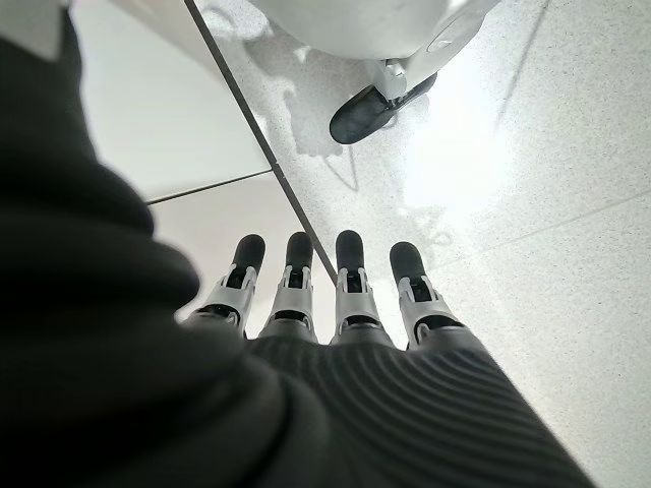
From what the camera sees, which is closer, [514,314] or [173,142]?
[173,142]

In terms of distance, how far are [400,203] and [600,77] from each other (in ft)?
1.022

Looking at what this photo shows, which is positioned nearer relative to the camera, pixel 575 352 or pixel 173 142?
pixel 173 142

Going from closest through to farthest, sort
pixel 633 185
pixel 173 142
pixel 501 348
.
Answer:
1. pixel 173 142
2. pixel 633 185
3. pixel 501 348

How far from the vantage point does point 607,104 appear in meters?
0.407

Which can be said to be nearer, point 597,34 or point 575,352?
point 597,34

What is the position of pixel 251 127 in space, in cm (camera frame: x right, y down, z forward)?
(-7.9, -19.8, 50.4)

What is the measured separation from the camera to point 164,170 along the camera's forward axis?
287mm

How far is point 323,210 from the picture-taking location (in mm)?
574

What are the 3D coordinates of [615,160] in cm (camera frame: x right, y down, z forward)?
(45.4, -12.3, 42.3)

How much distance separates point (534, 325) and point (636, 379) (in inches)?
7.70

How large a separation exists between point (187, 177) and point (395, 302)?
0.452 metres

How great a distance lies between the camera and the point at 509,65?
43.0 centimetres

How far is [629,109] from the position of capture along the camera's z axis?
0.400 metres

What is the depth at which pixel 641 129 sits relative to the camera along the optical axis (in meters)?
0.402

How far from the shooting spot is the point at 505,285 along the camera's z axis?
525mm

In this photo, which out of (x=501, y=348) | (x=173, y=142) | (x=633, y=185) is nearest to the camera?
(x=173, y=142)

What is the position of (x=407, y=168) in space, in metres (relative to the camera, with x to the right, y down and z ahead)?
(0.184, -0.133, 0.515)

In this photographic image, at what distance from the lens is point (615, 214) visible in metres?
0.443

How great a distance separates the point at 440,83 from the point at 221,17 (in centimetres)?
38.4

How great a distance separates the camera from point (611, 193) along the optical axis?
438 millimetres

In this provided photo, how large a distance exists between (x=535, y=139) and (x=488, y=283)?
240 millimetres

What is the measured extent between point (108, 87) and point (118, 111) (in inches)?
0.91
